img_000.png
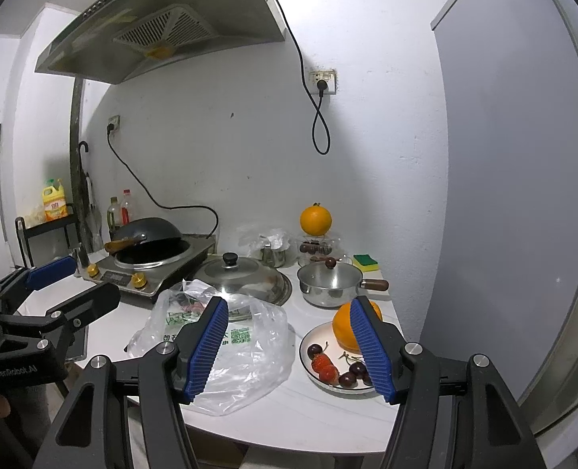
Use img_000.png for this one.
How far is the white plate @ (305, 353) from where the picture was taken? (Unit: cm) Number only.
40.2
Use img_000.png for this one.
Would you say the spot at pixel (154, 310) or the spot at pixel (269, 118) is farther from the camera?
spot at pixel (269, 118)
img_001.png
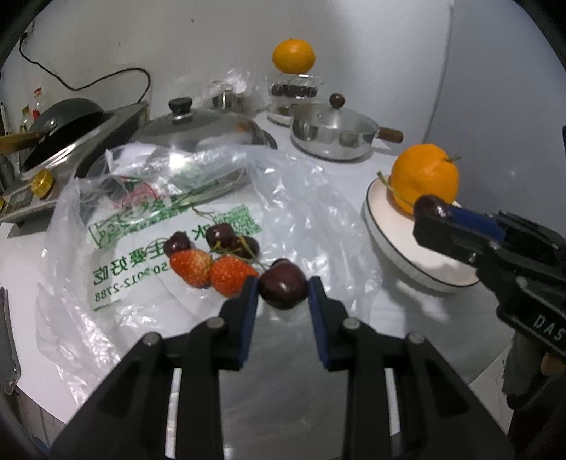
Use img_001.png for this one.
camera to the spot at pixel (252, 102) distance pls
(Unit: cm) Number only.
49.7
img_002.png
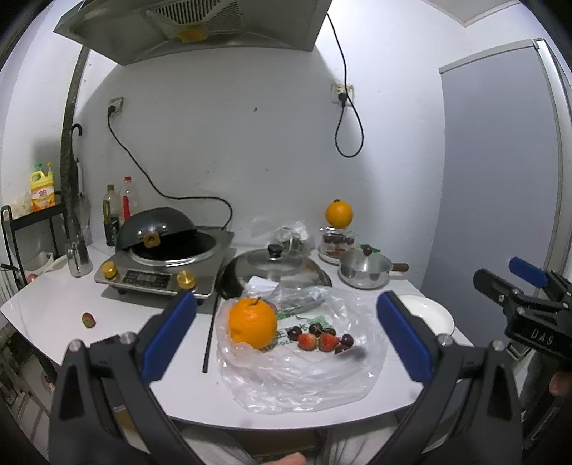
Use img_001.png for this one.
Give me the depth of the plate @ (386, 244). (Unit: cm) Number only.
18.4
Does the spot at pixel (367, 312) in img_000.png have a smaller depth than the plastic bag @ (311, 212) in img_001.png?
yes
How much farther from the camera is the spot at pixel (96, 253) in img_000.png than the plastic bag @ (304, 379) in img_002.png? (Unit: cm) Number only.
66.6
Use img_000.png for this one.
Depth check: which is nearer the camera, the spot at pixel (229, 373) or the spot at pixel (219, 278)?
spot at pixel (229, 373)
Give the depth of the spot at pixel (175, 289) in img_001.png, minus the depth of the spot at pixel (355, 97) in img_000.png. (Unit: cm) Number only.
-55.8
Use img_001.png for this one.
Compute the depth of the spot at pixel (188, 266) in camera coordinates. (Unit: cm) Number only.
15.7
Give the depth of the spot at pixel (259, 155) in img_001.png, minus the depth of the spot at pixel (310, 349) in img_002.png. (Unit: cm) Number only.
-14.8
